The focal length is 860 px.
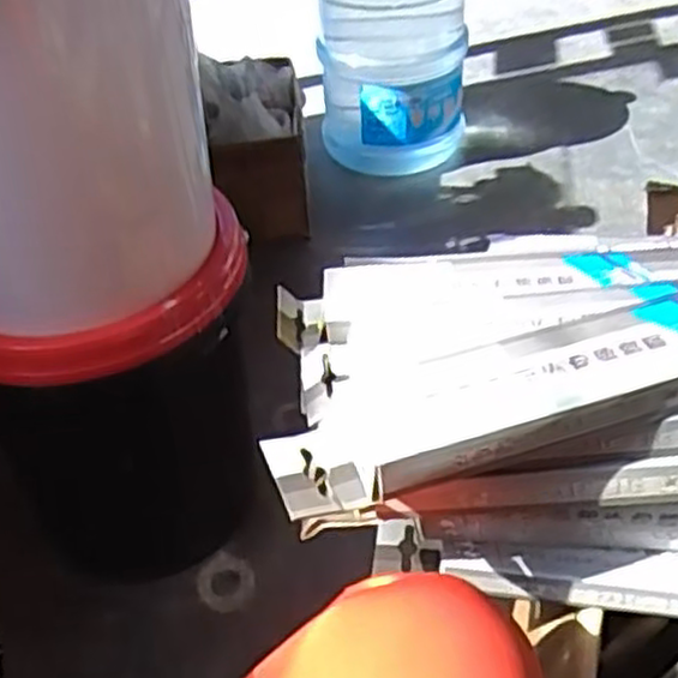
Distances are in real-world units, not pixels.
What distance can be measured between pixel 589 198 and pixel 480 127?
260mm

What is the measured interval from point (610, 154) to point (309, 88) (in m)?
0.639

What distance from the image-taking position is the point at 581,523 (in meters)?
0.473

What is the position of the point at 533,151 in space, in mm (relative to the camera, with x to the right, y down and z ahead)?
(349, -338, 1559)

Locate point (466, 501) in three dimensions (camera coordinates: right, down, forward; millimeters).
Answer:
(60, 77, 418)

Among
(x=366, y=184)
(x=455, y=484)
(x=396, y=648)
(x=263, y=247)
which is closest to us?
(x=396, y=648)

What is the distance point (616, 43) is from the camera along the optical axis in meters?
1.855

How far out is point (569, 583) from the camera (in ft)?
1.527

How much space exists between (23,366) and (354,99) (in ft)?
3.481

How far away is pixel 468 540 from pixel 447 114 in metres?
1.111

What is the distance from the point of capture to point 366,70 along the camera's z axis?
142.2cm

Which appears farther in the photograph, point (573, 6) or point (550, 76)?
point (573, 6)

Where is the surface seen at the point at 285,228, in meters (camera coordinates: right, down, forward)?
(-0.085, -0.173, 1.334)

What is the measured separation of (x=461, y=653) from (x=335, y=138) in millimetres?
1291

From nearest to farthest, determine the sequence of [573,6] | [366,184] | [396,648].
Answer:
1. [396,648]
2. [366,184]
3. [573,6]

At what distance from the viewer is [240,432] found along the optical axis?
0.875 m

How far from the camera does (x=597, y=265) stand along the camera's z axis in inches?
21.70

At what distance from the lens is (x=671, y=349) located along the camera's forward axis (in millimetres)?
408

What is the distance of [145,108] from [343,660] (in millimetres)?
603

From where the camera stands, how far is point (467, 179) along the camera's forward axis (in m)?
1.508

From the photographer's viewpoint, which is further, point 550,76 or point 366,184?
point 550,76

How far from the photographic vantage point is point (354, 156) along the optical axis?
1.526 meters

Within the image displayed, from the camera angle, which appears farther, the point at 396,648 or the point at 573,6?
the point at 573,6
